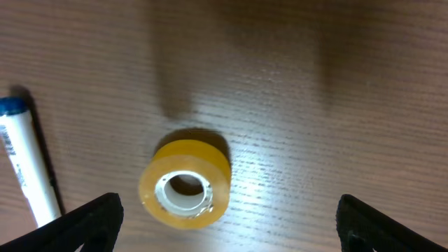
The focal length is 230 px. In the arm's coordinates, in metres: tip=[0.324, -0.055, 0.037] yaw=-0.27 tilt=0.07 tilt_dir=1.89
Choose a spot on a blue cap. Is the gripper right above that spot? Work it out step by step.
Blue cap: pixel (12, 106)
Going straight down, the gripper lands at: (226, 159)
Offset right in the image ≈ -0.120 m
Offset up in the image ≈ 0.028 m
Image right, in the arm's axes = (cos(yaw), sin(yaw)) = (cos(-0.27), sin(-0.27)) = (0.964, -0.267)
Image up, in the arm's axes = (-sin(yaw), cos(yaw)) = (0.267, 0.964)
Move = offset right * image right + offset up * image up = -0.120 * (0.964, -0.267) + 0.028 * (0.267, 0.964) = (-0.108, 0.059) m
New position = tip + move = (0.324, -0.055) + (-0.108, 0.059) = (0.216, 0.004) m
Distance to move = sqrt((-0.108)^2 + 0.059^2) = 0.123 m
Lined up (within 0.02 m)? 0.123 >= 0.02, so no
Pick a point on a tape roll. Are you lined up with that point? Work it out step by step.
Tape roll: pixel (187, 157)
Going straight down, the gripper lands at: (226, 159)
Offset right in the image ≈ -0.021 m
Offset up in the image ≈ 0.005 m
Image right, in the arm's axes = (cos(yaw), sin(yaw)) = (cos(-0.27), sin(-0.27)) = (0.964, -0.267)
Image up, in the arm's axes = (-sin(yaw), cos(yaw)) = (0.267, 0.964)
Move = offset right * image right + offset up * image up = -0.021 * (0.964, -0.267) + 0.005 * (0.267, 0.964) = (-0.019, 0.010) m
New position = tip + move = (0.324, -0.055) + (-0.019, 0.010) = (0.305, -0.045) m
Distance to move = sqrt((-0.019)^2 + 0.010^2) = 0.021 m
Lined up (within 0.02 m)? 0.021 >= 0.02, so no
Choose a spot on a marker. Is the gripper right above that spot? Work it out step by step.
Marker: pixel (24, 152)
Going straight down, the gripper lands at: (226, 159)
Offset right in the image ≈ -0.121 m
Offset up in the image ≈ 0.000 m
Image right, in the arm's axes = (cos(yaw), sin(yaw)) = (cos(-0.27), sin(-0.27)) = (0.964, -0.267)
Image up, in the arm's axes = (-sin(yaw), cos(yaw)) = (0.267, 0.964)
Move = offset right * image right + offset up * image up = -0.121 * (0.964, -0.267) + 0.000 * (0.267, 0.964) = (-0.117, 0.032) m
New position = tip + move = (0.324, -0.055) + (-0.117, 0.032) = (0.207, -0.023) m
Distance to move = sqrt((-0.117)^2 + 0.032^2) = 0.121 m
Lined up (within 0.02 m)? 0.121 >= 0.02, so no
